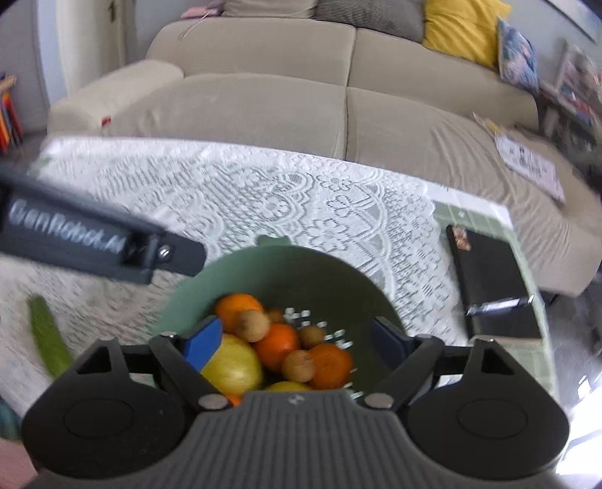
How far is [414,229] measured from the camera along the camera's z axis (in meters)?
0.418

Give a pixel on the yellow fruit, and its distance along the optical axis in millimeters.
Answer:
(235, 367), 200 millimeters

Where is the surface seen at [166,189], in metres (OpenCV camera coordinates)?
(-0.218, -0.108, 0.431)

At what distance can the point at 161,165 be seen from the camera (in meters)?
0.478

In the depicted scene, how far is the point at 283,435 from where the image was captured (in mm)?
46

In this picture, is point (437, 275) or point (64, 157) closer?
point (437, 275)

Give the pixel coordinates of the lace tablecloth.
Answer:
(233, 195)

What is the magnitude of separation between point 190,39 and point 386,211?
121.7 centimetres

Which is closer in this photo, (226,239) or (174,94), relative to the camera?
(226,239)

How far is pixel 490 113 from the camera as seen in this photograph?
934 mm

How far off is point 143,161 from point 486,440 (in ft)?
1.990

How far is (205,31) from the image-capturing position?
93.0cm

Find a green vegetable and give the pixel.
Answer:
(48, 334)

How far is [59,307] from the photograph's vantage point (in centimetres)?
26.2

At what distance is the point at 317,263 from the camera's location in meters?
0.257

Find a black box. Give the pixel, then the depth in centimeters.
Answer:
[489, 271], 35.4 centimeters

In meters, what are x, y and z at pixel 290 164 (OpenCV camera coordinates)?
(-0.011, -0.163, 0.504)

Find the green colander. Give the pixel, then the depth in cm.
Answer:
[301, 271], 26.5 cm

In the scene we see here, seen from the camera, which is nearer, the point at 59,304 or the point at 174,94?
the point at 59,304

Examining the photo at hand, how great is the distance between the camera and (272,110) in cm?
68.6

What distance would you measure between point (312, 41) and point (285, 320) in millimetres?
1146

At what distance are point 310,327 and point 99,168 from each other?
534 millimetres
